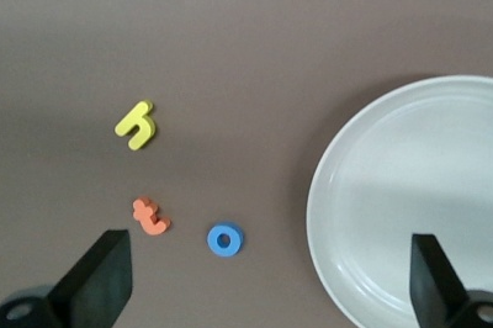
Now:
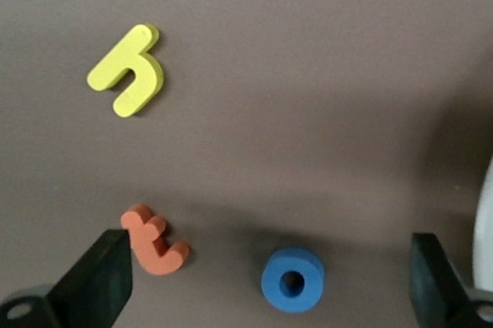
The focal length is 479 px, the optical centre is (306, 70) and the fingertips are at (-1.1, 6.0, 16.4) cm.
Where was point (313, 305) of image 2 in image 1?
[235, 252]
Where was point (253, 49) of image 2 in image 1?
[203, 114]
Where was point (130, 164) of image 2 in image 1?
[137, 175]
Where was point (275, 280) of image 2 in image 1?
[215, 238]
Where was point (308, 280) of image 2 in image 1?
[233, 238]
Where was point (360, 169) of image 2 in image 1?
[259, 180]
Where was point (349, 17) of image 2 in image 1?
[254, 98]
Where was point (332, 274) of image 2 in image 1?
[245, 235]
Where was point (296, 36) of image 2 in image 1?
[226, 107]
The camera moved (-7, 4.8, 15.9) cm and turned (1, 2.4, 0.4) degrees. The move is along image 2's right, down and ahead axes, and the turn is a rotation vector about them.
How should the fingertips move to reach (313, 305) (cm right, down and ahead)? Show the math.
Same point in image 1: (235, 252)
Lens distortion: small
With the camera's turn undone = (235, 252) rotated by (-1, -2.4, -0.4) degrees = (215, 264)
Shift in x = 215 - 313 = -98 px
Pixels from centre = 215 - 306 = -91 px
Depth = (focal length · move right - pixels from centre · move ahead) / shift = (479 · (-7) - (-91) · 15.9) / (-98) = (-3353 - (-1446.9)) / (-98) = -1906.1 / (-98) = 19.4 cm
Right of the camera = (x - centre x) · depth / focal length = (313 - 306) · 19.4 / 479 = 0.3 cm
Down from the camera = (y - centre y) · depth / focal length = (305 - 70) · 19.4 / 479 = 9.5 cm
Offset = (right, down, depth) - fingertips = (0.3, 9.5, 19.4) - (-1.1, 6.0, 16.4) = (1.4, 3.5, 3.0) cm
If I closed now, would that point be between the fingertips? no
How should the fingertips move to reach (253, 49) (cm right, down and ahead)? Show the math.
Same point in image 1: (203, 114)
Lens distortion: small
With the camera's turn undone = (203, 114) rotated by (-1, -2.4, -0.4) degrees = (182, 124)
Shift in y = 124 - 49 = 75 px
Pixels from centre = 124 - 70 = 54 px
Depth = (focal length · move down - pixels from centre · move ahead) / shift = (479 · 4.8 - 54 · 15.9) / 75 = (2299.2 - 858.6) / 75 = 1440.6 / 75 = 19.2 cm
Right of the camera = (x - centre x) · depth / focal length = (253 - 306) · 19.2 / 479 = -2.1 cm
Down from the camera = (y - centre y) · depth / focal length = (49 - 70) · 19.2 / 479 = -0.8 cm
Offset = (right, down, depth) - fingertips = (-2.1, -0.8, 19.2) - (-1.1, 6.0, 16.4) = (-1.0, -6.8, 2.8) cm
If I closed now, would that point be between the fingertips? no
